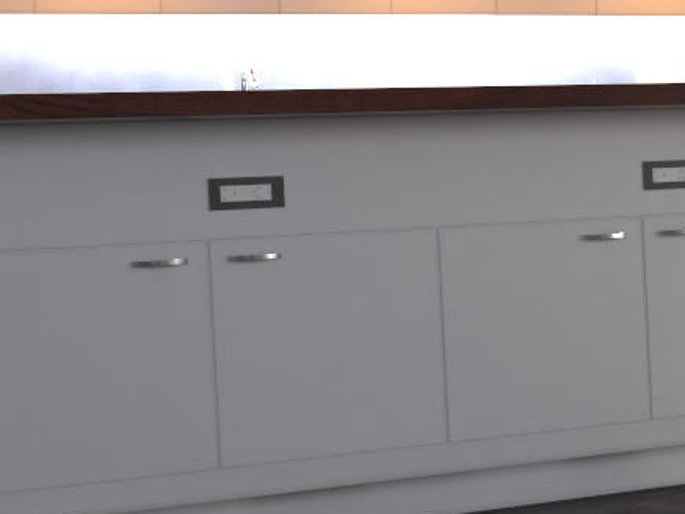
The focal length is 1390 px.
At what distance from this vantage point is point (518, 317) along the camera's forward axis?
124 inches

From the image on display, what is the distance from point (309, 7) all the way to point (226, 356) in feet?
10.0

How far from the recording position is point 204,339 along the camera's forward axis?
295 cm

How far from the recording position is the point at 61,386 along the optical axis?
2.86 meters

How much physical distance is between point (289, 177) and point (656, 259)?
91cm

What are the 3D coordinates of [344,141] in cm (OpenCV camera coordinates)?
(0, -25, 303)

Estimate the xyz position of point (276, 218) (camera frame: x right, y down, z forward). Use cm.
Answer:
(-14, -8, 299)

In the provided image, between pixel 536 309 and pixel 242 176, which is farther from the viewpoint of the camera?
pixel 536 309

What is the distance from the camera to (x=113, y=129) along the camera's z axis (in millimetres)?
2886

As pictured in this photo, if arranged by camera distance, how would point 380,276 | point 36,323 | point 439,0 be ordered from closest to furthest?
point 36,323, point 380,276, point 439,0

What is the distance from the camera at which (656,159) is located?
325cm

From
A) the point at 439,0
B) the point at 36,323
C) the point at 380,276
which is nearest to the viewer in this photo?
the point at 36,323

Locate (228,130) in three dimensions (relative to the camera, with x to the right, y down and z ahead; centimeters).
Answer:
(-24, -27, 296)

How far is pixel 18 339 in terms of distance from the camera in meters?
2.84

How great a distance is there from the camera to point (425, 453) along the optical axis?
3.09 metres

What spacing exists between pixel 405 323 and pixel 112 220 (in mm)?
677

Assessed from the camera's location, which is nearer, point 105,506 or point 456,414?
point 105,506

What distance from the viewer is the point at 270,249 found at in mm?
2984

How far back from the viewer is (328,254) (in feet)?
9.91

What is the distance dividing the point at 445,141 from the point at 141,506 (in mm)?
1023

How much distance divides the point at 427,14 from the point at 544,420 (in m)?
3.07

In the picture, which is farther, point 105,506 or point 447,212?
point 447,212

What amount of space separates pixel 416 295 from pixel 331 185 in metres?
0.31
